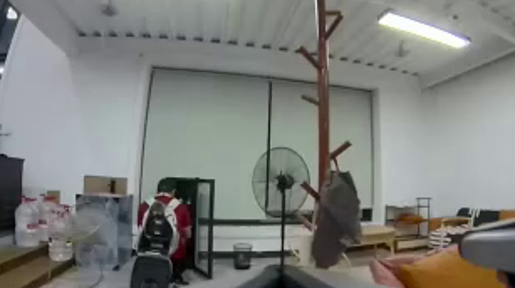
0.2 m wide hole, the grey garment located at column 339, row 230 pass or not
yes
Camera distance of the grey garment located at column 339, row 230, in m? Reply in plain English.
The distance from the camera to the grey garment located at column 339, row 230 is 0.61 m.
